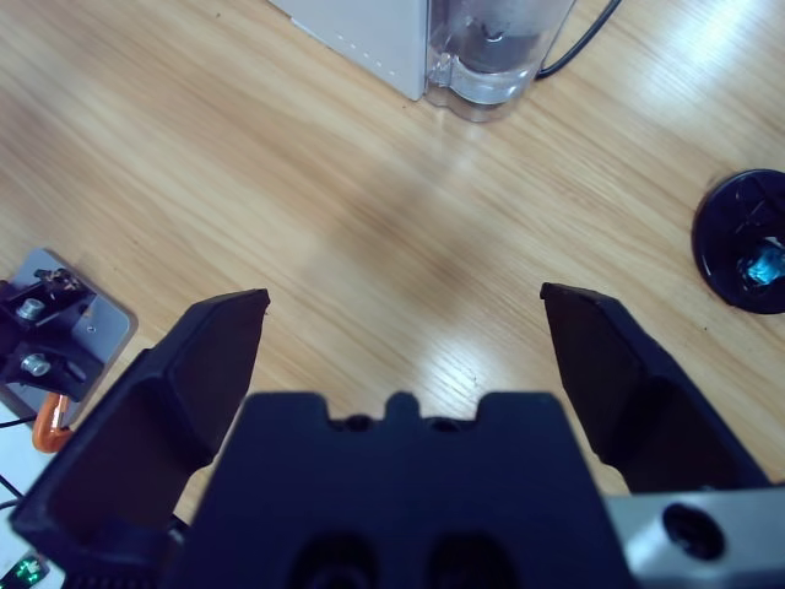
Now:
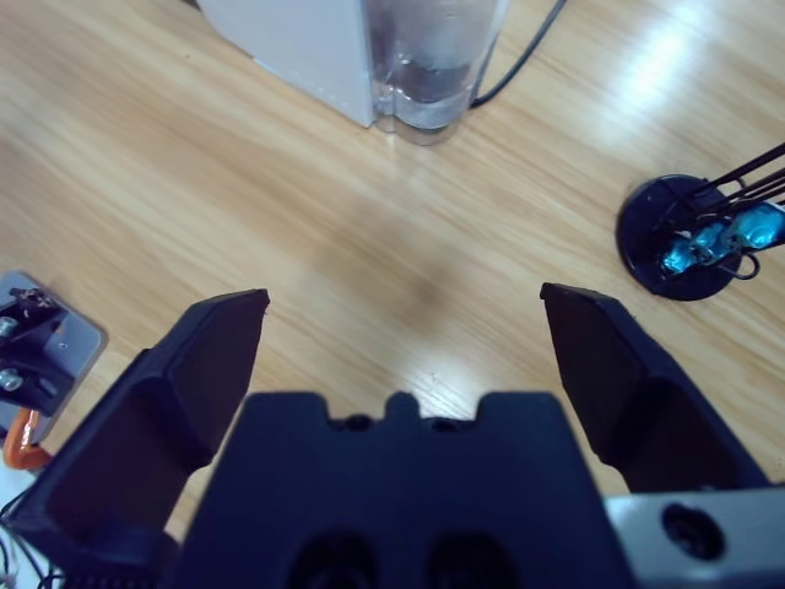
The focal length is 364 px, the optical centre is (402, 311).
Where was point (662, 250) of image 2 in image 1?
[746, 257]
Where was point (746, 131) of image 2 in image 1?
out of view
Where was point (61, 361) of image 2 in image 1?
[90, 345]
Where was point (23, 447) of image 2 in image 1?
[53, 430]
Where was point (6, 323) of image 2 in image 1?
[32, 305]
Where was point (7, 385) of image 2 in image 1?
[35, 371]
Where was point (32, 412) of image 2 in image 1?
[61, 397]
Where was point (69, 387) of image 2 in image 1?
[98, 372]
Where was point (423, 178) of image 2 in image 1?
[475, 161]
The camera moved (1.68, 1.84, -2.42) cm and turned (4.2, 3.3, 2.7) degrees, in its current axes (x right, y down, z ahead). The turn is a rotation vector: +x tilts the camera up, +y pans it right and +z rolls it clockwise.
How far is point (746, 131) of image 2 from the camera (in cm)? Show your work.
Same point in image 1: out of view, so can't triangulate
Estimated depth: about 32.8 cm
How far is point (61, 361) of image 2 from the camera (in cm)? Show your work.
Same point in image 1: (90, 345)
Lens distortion: small
With the camera's turn undone = (90, 345) rotated by (-4.2, -3.3, -2.7) degrees = (51, 391)
Disparity in y = 391 - 361 = 30 px
Pixels from centre = 391 - 311 = 80 px
Depth = (focal length * move down - pixels from centre * move ahead) / disparity = (364 * 1.84 - 80 * (-2.42)) / 30 = (669.76 - (-193.6)) / 30 = 863.36 / 30 = 28.8 cm
